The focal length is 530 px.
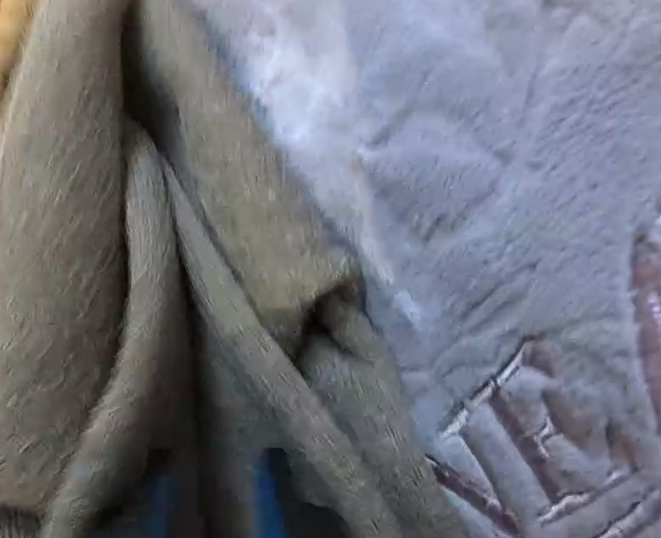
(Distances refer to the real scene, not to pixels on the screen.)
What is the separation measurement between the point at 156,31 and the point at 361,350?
0.364 ft

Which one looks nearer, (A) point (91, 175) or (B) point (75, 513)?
(B) point (75, 513)

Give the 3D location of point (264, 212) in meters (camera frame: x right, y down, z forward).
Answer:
(-0.015, -0.013, 0.119)

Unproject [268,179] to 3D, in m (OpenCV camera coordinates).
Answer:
(-0.014, -0.021, 0.122)

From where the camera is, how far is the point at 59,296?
103 millimetres

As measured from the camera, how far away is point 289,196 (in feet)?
0.393

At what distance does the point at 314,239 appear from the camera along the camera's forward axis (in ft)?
0.377

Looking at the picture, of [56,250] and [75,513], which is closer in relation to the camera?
[75,513]

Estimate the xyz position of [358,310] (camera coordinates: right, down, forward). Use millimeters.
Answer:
(6, 9, 111)

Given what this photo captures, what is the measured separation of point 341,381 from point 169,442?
4.0 cm

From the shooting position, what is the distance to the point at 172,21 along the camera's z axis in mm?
138

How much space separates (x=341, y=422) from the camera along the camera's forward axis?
0.105 meters

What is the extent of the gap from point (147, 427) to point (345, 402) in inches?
1.65

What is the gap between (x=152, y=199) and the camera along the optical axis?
0.124 m

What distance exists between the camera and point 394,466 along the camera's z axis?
10.0 cm

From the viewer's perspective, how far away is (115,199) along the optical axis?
11.9 cm

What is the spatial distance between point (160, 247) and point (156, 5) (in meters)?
0.082

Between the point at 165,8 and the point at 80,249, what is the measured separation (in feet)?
0.270

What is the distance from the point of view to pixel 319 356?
0.111 m
